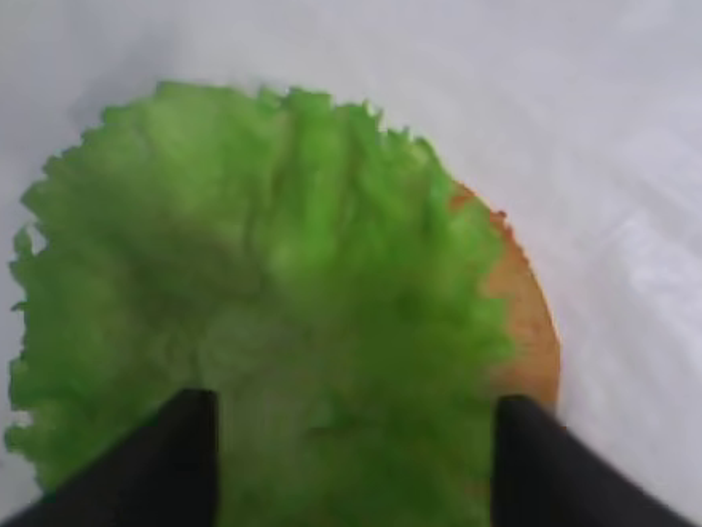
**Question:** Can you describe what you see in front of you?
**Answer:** A large, frilly green lettuce leaf lies over a round, orange-brown item that looks like a bun or patty. They are on a whitish, slightly wrinkled surface. Two blurry dark gripper fingers reach in from the bottom corners.

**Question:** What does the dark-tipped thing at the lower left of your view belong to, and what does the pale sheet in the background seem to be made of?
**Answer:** Your gripper; paper or thin plastic

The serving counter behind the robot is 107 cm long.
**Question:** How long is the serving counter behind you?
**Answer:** The serving counter behind me is 107 cm long.

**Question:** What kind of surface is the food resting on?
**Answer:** A whitish, wrinkled sheet

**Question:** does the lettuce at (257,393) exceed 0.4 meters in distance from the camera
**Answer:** No.

